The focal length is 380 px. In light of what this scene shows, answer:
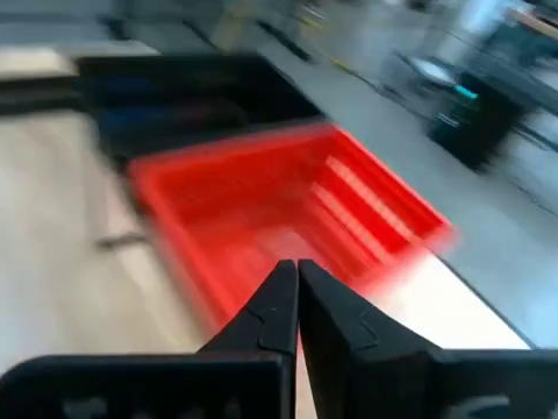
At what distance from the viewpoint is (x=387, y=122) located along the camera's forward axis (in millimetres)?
2550

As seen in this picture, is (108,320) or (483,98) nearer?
(108,320)

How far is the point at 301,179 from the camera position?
287 mm

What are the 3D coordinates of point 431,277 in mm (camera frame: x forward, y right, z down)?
(279, 112, 50)

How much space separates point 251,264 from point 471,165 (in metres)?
2.520

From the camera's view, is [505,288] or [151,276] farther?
[505,288]

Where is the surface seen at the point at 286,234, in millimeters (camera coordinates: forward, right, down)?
(265, 5, 18)

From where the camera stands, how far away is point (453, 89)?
2.391m

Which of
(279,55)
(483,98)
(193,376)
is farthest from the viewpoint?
(279,55)

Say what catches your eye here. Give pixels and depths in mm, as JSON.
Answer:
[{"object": "red basket", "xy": [291, 221], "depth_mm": 275}]

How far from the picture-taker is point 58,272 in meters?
0.352

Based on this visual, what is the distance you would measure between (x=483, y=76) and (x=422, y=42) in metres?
1.066

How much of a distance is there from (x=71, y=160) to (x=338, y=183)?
0.350 metres

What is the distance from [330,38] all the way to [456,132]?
4.842 ft

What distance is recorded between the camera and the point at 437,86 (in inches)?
113.73

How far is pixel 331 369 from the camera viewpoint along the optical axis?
0.071 m

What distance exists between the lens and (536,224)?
217.4 centimetres

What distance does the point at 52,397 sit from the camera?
0.034 metres
